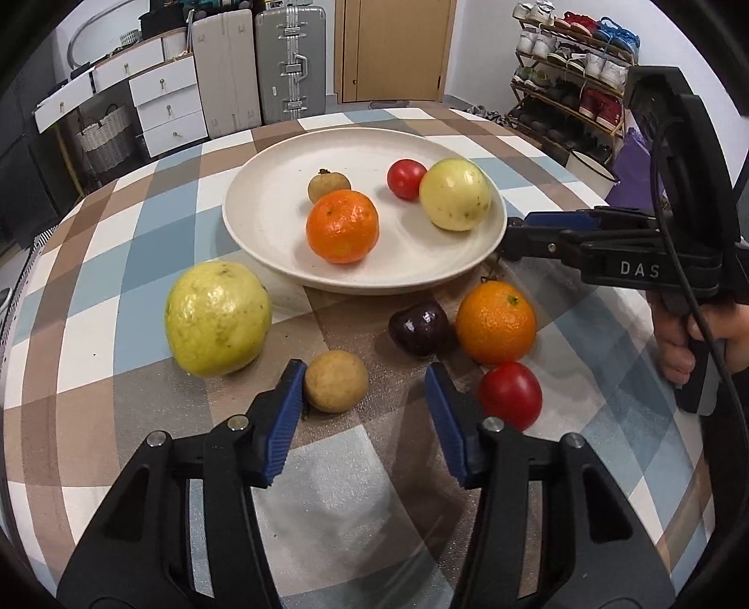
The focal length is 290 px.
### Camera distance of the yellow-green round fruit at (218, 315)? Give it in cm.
9.8 centimetres

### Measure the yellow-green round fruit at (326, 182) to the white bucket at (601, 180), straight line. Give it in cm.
117.5 centimetres

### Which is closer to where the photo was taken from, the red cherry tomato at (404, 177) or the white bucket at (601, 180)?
the red cherry tomato

